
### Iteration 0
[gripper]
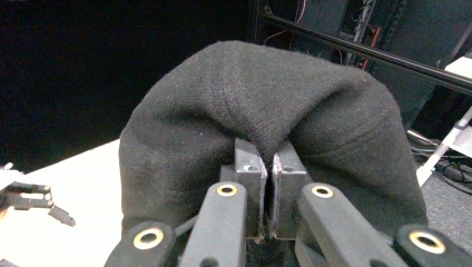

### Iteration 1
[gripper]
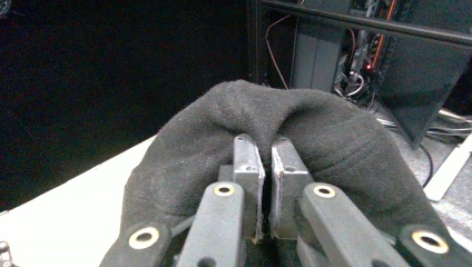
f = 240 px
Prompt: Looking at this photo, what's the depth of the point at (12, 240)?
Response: 0.4 meters

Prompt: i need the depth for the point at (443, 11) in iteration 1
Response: 1.1 meters

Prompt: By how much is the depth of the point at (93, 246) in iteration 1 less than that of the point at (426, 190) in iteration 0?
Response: 1.0 meters

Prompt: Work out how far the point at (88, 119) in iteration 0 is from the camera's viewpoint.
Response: 1.1 meters

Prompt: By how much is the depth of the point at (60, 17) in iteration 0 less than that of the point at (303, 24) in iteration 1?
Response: 0.3 meters

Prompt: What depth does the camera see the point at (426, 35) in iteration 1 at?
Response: 0.8 meters

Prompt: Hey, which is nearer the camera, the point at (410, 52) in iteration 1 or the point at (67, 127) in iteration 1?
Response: the point at (67, 127) in iteration 1

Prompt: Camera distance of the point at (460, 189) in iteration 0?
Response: 1.4 meters

